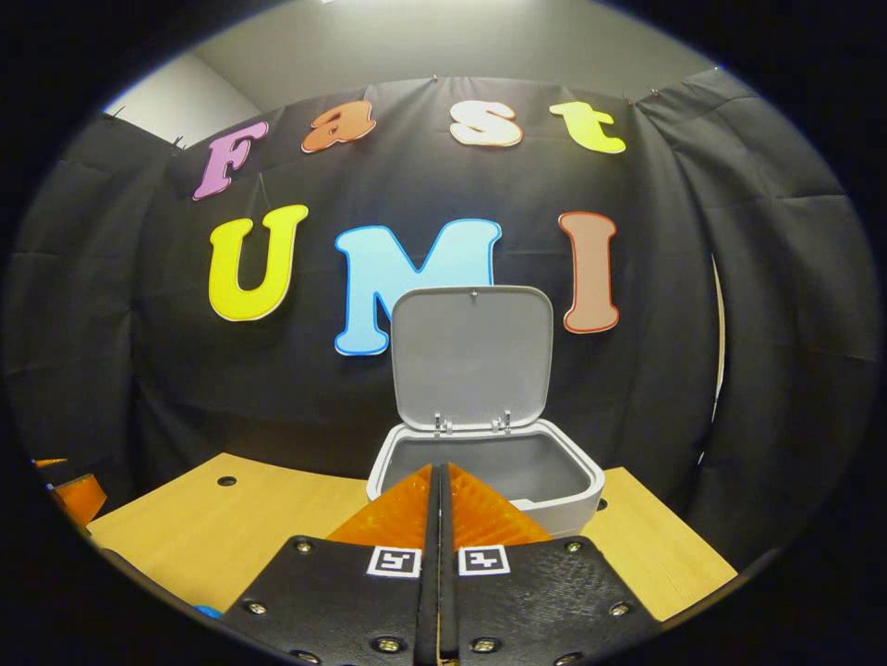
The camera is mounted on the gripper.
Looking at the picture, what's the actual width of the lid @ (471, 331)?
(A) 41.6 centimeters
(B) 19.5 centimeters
(B) 19.5 centimeters
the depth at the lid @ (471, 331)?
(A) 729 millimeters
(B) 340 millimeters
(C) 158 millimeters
(B) 340 millimeters
